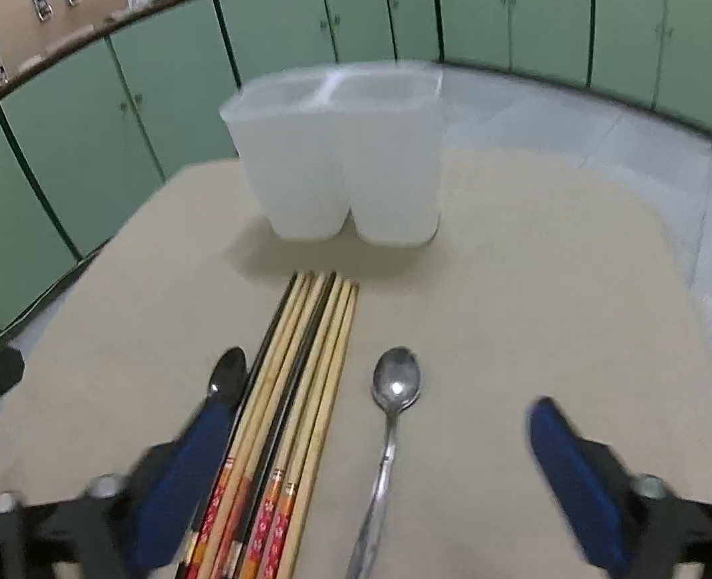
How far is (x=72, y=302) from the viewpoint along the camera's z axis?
0.34m

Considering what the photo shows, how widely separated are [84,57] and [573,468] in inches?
60.18

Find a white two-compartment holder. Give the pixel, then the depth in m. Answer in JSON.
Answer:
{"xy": [341, 162], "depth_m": 0.260}

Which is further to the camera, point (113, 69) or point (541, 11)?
point (541, 11)

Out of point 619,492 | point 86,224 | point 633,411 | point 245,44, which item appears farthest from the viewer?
point 245,44

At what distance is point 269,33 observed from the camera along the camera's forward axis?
4.574 ft

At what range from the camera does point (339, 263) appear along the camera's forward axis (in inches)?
11.93

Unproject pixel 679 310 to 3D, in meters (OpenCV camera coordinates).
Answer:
(0.220, 0.014, 0.215)

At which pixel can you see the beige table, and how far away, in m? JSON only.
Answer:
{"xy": [545, 326], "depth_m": 0.232}

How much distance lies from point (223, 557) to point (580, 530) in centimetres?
17.2

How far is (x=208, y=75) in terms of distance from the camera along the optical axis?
1.32 meters

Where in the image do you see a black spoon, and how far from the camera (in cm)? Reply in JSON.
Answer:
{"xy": [229, 373], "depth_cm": 24.3}

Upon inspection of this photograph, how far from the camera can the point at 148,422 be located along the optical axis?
9.14 inches

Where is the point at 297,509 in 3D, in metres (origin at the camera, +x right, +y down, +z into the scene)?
(-0.030, 0.109, 0.182)

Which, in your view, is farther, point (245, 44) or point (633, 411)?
point (245, 44)

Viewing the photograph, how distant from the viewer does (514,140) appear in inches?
56.04

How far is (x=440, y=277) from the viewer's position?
10.86 inches

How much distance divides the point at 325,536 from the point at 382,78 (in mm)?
281

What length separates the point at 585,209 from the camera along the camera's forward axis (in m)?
0.30

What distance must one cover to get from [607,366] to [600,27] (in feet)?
6.63

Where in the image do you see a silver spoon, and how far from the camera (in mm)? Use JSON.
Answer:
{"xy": [388, 460], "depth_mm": 194}
